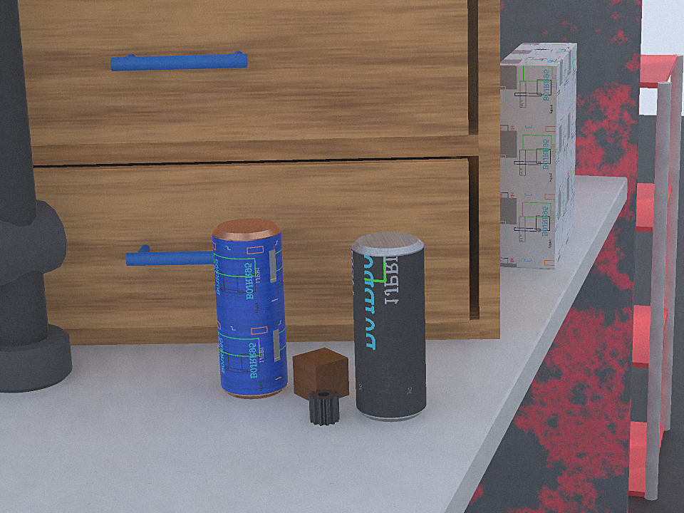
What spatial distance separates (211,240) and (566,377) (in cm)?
82.4

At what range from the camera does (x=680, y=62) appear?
243.3cm

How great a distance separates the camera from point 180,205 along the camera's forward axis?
117.2 centimetres

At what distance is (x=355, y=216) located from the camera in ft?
3.833

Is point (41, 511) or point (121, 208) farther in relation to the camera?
point (121, 208)

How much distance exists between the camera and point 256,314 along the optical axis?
3.501 feet

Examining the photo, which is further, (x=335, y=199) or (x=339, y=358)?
(x=335, y=199)

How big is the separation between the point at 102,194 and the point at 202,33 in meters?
0.161

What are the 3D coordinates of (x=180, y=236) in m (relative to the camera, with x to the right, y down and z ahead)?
(-0.136, -0.017, 1.180)

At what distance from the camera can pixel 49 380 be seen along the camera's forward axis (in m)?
1.123

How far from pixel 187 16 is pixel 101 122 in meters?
0.114

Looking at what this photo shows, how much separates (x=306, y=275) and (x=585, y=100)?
2.303ft

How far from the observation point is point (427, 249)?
3.851 feet

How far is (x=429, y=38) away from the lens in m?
1.124

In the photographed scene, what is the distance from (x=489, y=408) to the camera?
1057mm

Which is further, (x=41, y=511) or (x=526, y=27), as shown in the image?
(x=526, y=27)

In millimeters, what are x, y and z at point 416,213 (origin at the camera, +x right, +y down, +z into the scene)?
(62, -36, 1165)

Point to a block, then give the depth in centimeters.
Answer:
(320, 372), 107.0 centimeters
